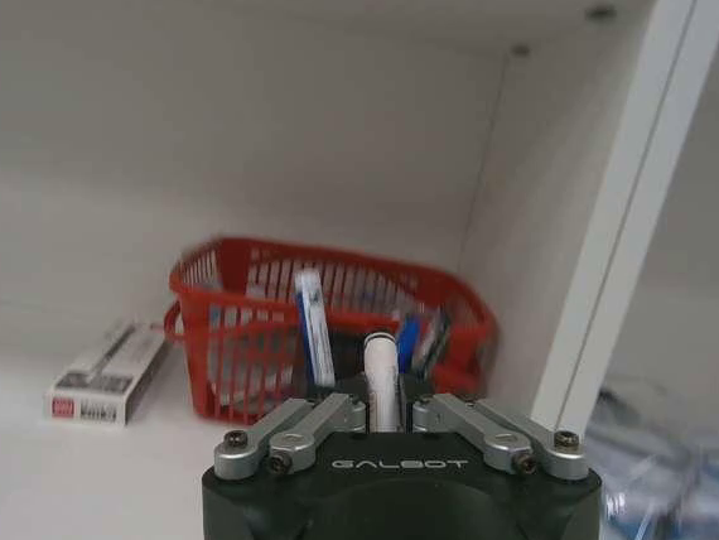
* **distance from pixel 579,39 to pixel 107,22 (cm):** 40
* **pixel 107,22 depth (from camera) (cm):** 45
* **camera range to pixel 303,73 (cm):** 47
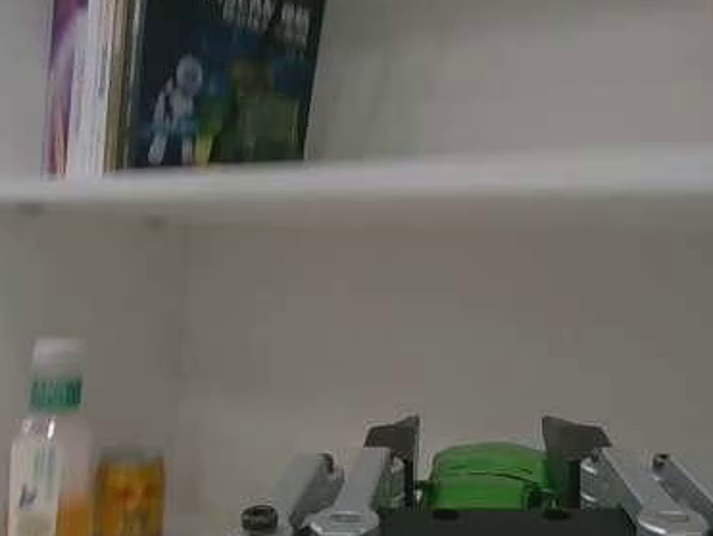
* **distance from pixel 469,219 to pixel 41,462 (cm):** 42
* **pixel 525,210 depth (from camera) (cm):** 45
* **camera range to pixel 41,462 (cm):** 66
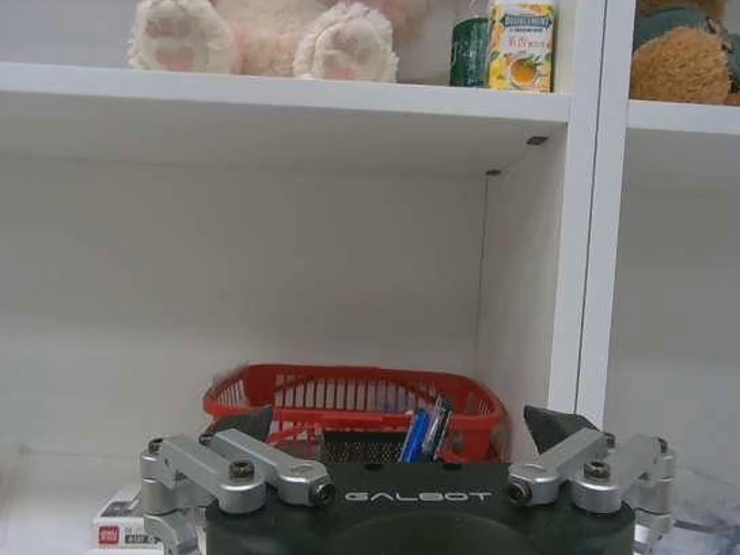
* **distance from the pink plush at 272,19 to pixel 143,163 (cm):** 24
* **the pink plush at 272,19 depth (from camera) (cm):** 42
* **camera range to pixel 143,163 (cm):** 57
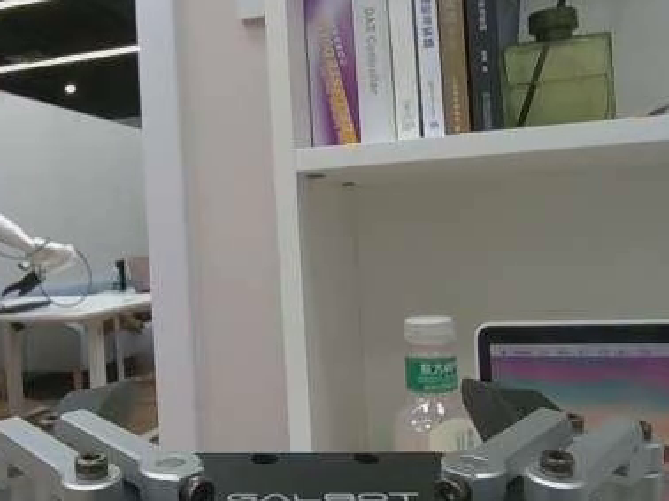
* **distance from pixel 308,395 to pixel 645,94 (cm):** 46
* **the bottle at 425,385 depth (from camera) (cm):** 56
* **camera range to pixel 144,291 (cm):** 424
